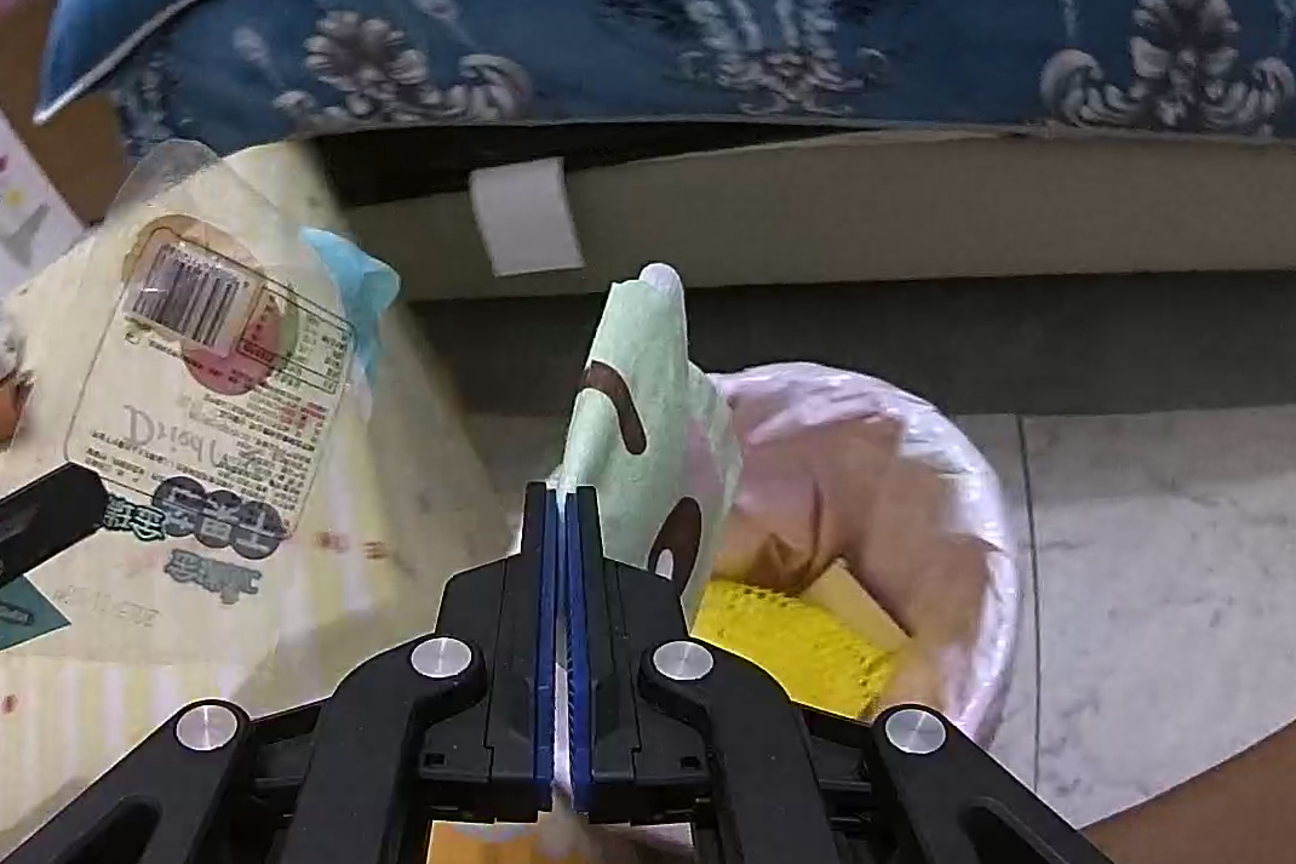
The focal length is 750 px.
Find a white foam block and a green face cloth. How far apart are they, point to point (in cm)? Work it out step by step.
White foam block: at (520, 201), depth ≈ 62.1 cm
Green face cloth: at (641, 410), depth ≈ 15.2 cm
Difference across the image ≈ 13.2 cm
Depth difference = 62.1 - 15.2 = 46.9 cm
Distance = sqrt(difference across the image^2 + depth difference^2) = sqrt(13.2^2 + 46.9^2) = 48.7 cm
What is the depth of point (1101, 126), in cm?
42.3
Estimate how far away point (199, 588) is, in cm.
19.5
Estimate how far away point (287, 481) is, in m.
0.209
